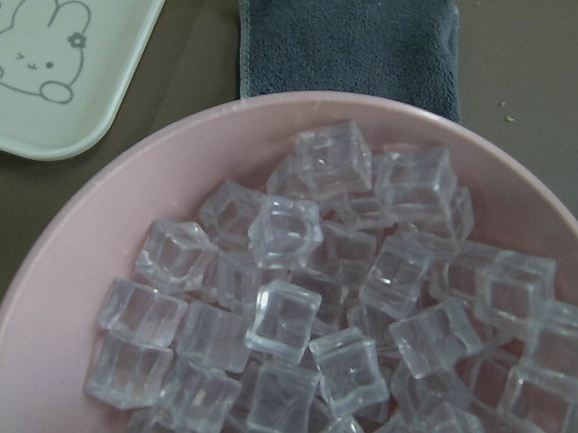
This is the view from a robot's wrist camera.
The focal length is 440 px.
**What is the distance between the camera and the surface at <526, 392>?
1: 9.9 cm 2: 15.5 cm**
2

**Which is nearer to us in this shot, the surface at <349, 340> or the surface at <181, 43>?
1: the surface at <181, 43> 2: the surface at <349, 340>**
2

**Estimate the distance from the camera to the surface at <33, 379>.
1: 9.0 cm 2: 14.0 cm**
2

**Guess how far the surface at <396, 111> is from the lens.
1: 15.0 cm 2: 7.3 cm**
1

